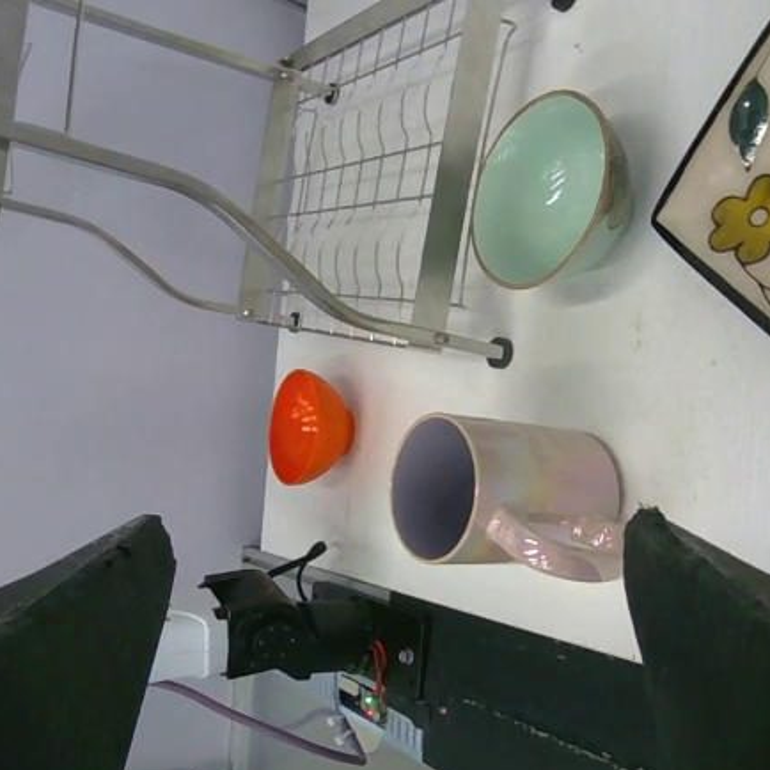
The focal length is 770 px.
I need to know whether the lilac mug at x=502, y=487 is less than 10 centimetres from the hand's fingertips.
No.
